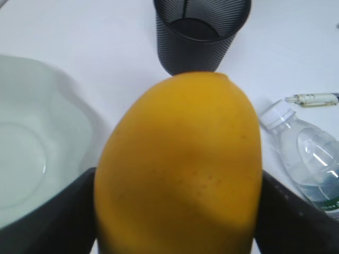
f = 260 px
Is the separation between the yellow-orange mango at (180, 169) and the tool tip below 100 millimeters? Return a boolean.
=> True
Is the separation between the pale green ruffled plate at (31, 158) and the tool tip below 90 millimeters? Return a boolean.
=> False
